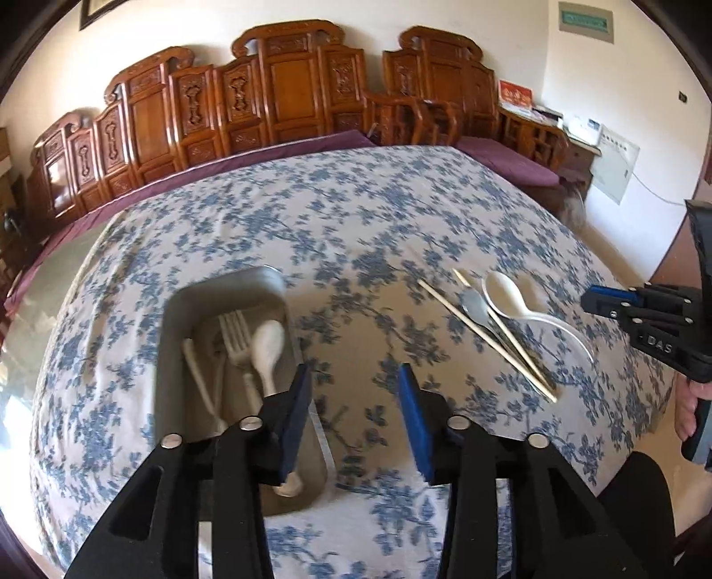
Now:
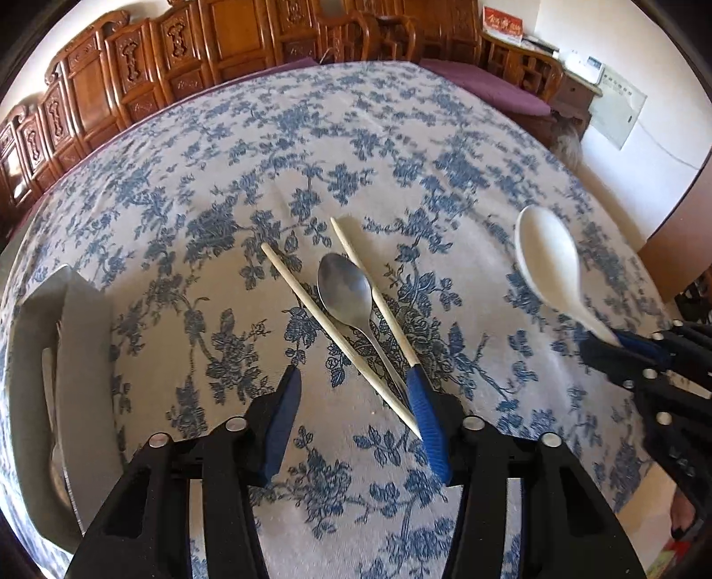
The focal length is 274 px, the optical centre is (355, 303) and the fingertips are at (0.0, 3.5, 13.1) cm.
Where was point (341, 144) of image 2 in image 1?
[439, 221]
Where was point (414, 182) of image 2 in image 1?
[489, 250]
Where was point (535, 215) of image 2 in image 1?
[558, 269]
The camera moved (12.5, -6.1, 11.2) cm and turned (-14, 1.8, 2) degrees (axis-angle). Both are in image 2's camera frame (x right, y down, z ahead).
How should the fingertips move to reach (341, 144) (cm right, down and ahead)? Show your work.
Same point in image 1: (439, 221)
Lens distortion: too large to triangulate
Depth ≈ 24.7 cm
Right of the camera ≈ -1.4 cm
Down from the camera ≈ -16.2 cm
From the fingertips = (right, down, depth) - fingertips = (-1.4, -16.2, 24.7) - (0.0, 3.5, 13.1) = (-1.4, -19.7, 11.6) cm
Between the fingers? no
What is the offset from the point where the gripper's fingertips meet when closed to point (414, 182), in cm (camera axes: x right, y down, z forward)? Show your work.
Same point in image 1: (489, 250)
Lens distortion: too large to triangulate
Depth ≈ 21.7 cm
Right of the camera ≈ 5.0 cm
Down from the camera ≈ -10.4 cm
From the fingertips = (right, down, depth) - fingertips = (5.0, -10.4, 21.7) - (0.0, 3.5, 13.1) = (5.0, -13.9, 8.6) cm
Between the fingers? no
